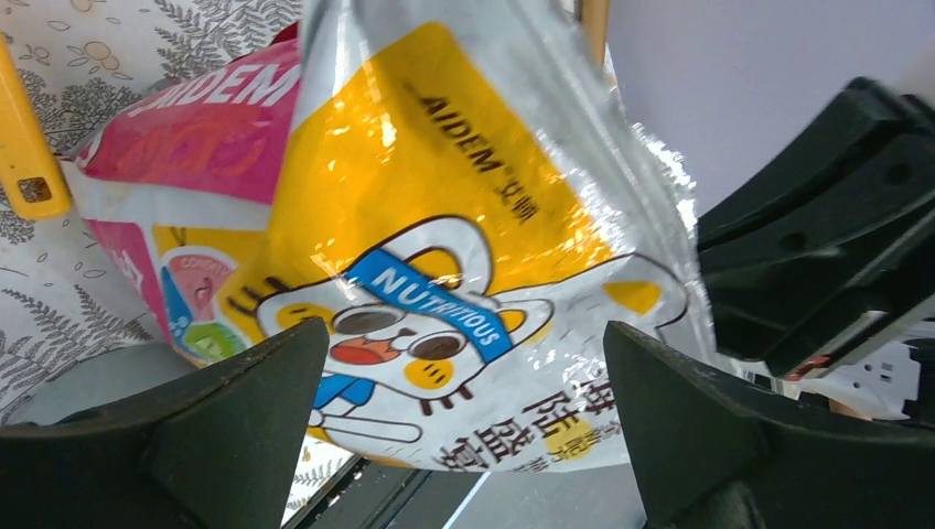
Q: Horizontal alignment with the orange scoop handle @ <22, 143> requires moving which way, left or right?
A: left
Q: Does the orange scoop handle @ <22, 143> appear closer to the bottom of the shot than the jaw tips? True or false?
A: false
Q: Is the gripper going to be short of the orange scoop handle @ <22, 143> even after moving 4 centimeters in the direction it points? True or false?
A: true
